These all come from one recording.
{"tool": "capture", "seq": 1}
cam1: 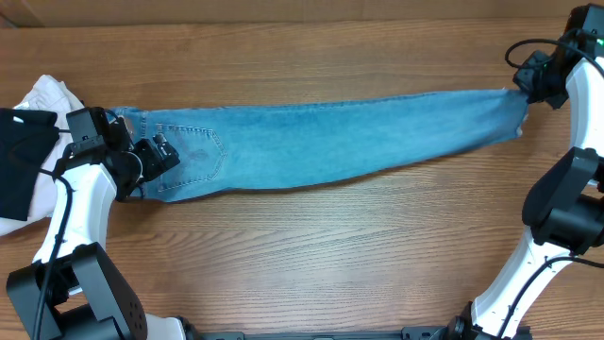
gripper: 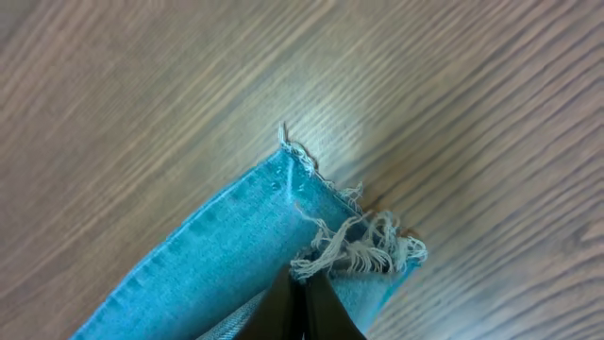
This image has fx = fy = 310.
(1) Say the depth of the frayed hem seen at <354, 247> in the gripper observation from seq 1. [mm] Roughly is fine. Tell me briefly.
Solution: It's 192 millimeters away.
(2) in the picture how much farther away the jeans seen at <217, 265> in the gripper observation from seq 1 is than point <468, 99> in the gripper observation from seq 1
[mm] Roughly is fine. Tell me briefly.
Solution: My estimate is 28 millimeters.
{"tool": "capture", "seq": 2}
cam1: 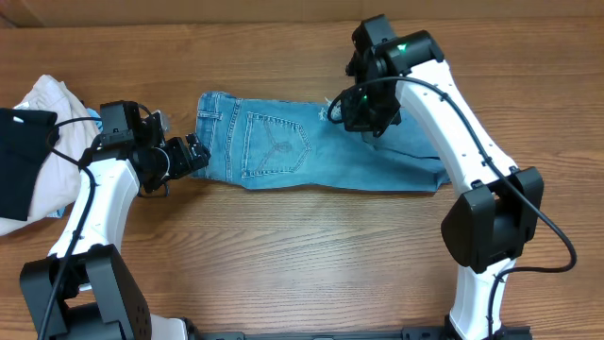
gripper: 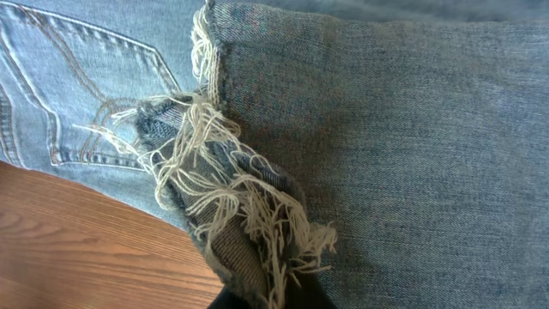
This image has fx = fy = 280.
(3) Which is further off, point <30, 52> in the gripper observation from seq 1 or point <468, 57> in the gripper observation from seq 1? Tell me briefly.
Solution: Point <30, 52> in the gripper observation from seq 1 is the farther one.
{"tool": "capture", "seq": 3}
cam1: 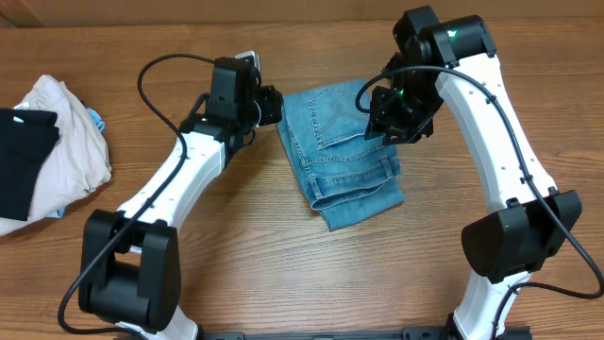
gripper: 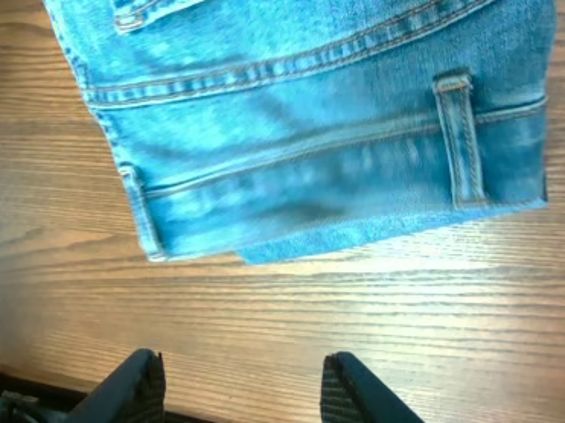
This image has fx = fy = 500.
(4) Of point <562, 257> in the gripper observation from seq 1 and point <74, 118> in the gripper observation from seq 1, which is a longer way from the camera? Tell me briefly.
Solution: I'd go with point <74, 118> in the gripper observation from seq 1.
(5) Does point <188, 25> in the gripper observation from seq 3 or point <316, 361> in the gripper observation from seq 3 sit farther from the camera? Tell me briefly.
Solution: Point <316, 361> in the gripper observation from seq 3, it's more distant.
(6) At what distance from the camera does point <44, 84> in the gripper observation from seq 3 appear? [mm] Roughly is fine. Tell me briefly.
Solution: I'd say 312 millimeters.
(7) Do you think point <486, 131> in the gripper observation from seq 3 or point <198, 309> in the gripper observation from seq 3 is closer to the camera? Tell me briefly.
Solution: Point <486, 131> in the gripper observation from seq 3 is closest.
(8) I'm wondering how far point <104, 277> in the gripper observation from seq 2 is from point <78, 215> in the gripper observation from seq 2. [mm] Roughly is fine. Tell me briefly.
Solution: Somewhere around 90 millimeters.
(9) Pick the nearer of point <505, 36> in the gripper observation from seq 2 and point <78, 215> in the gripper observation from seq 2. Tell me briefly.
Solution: Looks like point <505, 36> in the gripper observation from seq 2.
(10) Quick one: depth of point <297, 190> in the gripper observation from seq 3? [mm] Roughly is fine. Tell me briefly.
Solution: The camera is 294 millimeters from point <297, 190> in the gripper observation from seq 3.
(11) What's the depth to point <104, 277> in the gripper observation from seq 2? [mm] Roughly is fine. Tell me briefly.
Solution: About 347 millimeters.
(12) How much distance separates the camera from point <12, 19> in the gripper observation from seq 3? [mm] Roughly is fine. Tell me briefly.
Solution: That's 293 millimeters.
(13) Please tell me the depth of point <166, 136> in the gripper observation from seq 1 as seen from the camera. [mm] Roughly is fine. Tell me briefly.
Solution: Point <166, 136> in the gripper observation from seq 1 sits about 226 millimeters away.
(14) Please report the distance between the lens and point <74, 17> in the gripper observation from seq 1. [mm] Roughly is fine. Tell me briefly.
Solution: Depth: 234 millimeters.
